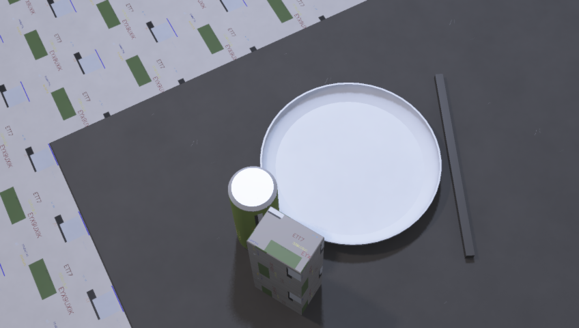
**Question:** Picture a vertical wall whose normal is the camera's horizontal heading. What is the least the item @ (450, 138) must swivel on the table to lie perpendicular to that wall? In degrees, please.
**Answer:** 1

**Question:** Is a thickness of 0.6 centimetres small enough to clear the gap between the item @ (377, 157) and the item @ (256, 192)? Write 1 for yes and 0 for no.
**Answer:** 0

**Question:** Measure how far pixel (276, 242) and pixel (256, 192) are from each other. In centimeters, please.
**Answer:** 7.1

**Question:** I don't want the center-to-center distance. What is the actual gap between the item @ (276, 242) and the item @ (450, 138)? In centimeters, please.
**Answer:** 17.4

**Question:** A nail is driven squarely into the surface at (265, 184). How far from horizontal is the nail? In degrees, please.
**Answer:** 90

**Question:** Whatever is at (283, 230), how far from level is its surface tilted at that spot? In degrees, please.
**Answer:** 0

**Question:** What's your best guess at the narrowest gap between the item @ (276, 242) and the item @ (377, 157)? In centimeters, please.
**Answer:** 3.7

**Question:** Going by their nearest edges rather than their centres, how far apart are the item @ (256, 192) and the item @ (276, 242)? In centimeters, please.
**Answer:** 1.0

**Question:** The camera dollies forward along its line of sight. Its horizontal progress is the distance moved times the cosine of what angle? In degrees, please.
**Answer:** 64

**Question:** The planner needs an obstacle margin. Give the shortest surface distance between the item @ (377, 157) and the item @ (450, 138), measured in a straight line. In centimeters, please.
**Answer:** 1.7

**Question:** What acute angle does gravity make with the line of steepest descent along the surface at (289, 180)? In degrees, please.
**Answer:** 90

